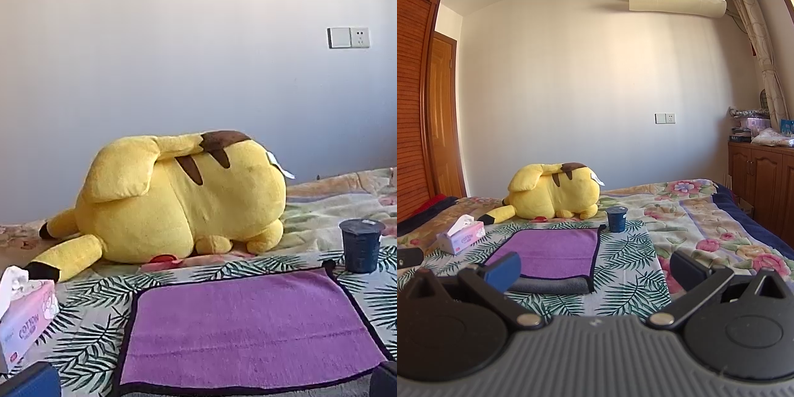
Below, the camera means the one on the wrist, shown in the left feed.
<question>distance from camera to the purple towel at pixel (247,331)?
1) 22.1 inches 2) 31.9 inches 3) 15.3 inches</question>
<answer>1</answer>
<question>Roughly how far is the tissue box at pixel (1,331) from the purple towel at pixel (247,331) in the actual scene?
1) 6.0 inches 2) 11.2 inches</question>
<answer>2</answer>
<question>Could you tell me whether the yellow plush toy at pixel (182,202) would fit into a gap 13 inches wide?
1) No 2) Yes</question>
<answer>2</answer>
